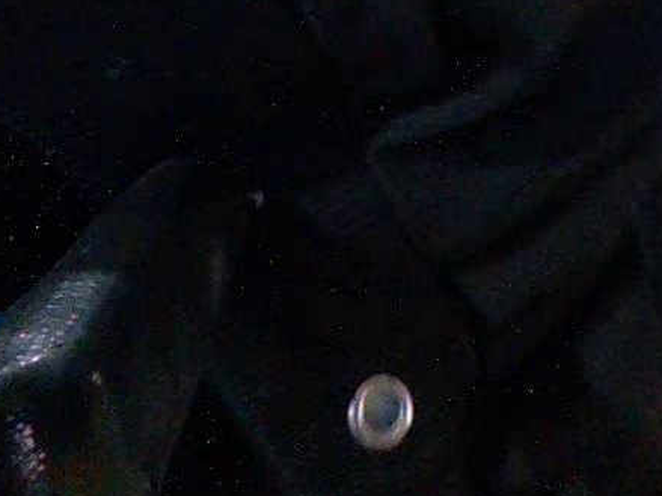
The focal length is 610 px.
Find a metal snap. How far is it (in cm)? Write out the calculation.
Position in the image: (379, 407)
Endpoints: (380, 374), (380, 451)
Size in pixels = 451 - 374 = 77 px
Actual size ≈ 1.2 cm
Depth = focal length · actual size / size in pixels = 610 · 1.2 / 77 = 9.5 cm
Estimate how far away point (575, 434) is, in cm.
10.5
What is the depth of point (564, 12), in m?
0.090
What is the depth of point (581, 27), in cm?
9.2
